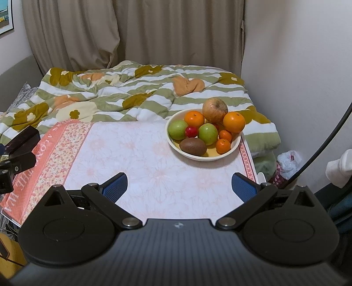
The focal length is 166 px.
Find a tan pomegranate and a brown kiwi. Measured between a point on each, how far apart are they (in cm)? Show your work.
Tan pomegranate: at (215, 109), depth ~ 41.9 cm
Brown kiwi: at (193, 146), depth ~ 36.9 cm
Gap across the image ~ 11.0 cm
Depth gap = 41.9 - 36.9 = 5.0 cm
Total distance = sqrt(gap across the image**2 + depth gap**2) = sqrt(11.0**2 + 5.0**2) = 12.1 cm
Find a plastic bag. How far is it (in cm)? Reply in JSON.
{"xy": [288, 161], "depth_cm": 69.5}
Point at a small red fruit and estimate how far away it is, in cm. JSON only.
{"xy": [191, 131], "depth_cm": 39.3}
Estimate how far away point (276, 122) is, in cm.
89.8
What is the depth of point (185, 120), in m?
0.453
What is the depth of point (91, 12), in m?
0.951
